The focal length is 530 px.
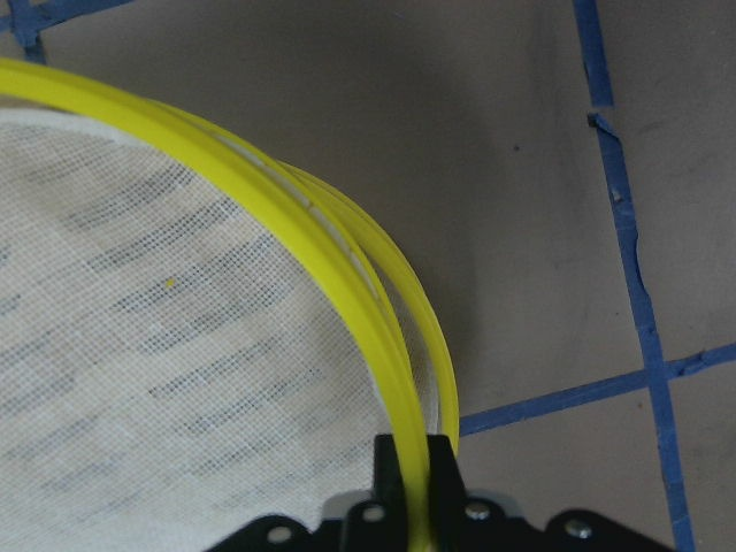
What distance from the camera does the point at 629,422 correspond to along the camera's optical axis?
27.2 cm

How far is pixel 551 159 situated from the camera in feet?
0.814

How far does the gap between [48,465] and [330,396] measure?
0.087m

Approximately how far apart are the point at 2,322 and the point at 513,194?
20.5 centimetres

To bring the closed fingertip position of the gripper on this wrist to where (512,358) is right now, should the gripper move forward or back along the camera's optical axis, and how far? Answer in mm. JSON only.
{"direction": "forward", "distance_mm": 105}

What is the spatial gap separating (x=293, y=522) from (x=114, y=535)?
0.094 meters

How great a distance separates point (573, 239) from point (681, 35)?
10.2 centimetres

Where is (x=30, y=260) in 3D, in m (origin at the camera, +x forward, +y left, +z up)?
(0.144, 0.092, 0.004)

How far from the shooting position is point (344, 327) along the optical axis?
152mm

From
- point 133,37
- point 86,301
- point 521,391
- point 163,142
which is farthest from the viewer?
point 521,391

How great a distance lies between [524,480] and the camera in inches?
10.89

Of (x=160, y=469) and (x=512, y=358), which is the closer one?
(x=160, y=469)

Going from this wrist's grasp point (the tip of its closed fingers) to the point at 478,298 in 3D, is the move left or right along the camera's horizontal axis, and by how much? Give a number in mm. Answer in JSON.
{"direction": "right", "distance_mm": 41}

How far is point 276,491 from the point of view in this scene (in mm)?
167

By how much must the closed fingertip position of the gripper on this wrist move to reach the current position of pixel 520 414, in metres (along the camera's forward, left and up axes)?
(0.110, -0.064, -0.012)

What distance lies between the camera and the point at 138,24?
0.235 metres

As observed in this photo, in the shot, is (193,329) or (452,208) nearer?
(193,329)

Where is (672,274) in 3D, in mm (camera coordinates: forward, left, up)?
(259, -146, 1)

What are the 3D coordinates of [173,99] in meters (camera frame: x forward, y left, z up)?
(0.241, 0.089, 0.079)

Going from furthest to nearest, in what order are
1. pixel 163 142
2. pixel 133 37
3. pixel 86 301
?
pixel 133 37 → pixel 86 301 → pixel 163 142

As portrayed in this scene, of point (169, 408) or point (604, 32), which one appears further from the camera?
point (604, 32)

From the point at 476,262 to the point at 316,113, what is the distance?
0.102 meters

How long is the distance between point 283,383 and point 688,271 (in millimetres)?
209

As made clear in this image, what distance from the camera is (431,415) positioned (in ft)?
0.774

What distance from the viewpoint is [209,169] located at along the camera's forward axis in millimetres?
109

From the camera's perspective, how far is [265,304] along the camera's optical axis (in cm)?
15.2

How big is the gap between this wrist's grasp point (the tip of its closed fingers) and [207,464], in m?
0.061
